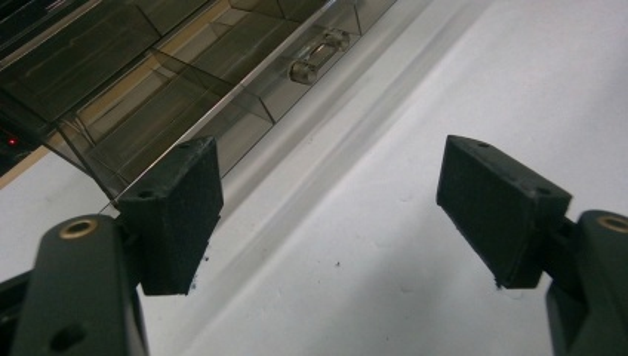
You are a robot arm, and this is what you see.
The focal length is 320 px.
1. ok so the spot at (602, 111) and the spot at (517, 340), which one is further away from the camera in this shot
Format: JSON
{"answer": "spot at (602, 111)"}
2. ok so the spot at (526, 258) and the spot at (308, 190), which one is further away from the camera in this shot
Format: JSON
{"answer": "spot at (308, 190)"}
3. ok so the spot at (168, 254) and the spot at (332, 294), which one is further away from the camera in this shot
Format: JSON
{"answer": "spot at (332, 294)"}
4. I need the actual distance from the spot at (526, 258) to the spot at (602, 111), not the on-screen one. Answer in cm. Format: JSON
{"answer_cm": 10.7}
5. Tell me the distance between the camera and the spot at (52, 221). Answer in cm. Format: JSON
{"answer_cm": 24.5}
